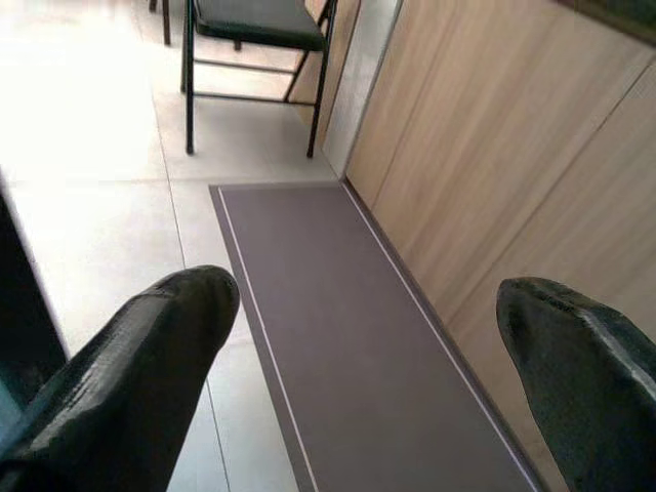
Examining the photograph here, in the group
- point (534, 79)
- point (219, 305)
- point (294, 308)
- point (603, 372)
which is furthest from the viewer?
point (294, 308)

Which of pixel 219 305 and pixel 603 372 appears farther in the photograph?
pixel 219 305

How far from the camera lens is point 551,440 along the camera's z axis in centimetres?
8.2

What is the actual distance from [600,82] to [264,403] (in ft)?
2.790

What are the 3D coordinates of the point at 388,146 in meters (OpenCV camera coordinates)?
(0.184, -0.289, 1.258)

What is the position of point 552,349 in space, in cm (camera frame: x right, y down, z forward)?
(4.3, 2.1, 8.0)

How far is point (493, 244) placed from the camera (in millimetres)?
937

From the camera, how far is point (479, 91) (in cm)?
92.6

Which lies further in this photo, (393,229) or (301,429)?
(393,229)

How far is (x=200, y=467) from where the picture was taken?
739mm

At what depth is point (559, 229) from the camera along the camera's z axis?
787mm

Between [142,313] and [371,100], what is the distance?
1.335 m

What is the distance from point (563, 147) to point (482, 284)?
0.357 meters

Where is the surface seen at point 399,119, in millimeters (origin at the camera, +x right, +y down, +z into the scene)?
(204, -352, 1196)

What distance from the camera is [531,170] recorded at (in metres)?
0.829

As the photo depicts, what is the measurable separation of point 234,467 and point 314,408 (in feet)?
0.629

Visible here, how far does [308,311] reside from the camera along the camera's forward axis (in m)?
1.024

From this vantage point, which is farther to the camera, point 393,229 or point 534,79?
point 393,229

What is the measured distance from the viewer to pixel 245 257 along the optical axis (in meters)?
1.096

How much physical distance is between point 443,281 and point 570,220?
399 millimetres

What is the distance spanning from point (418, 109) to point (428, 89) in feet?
0.193

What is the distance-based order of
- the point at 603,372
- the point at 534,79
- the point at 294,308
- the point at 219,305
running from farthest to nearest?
the point at 294,308, the point at 534,79, the point at 219,305, the point at 603,372

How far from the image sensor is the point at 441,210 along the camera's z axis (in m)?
1.081
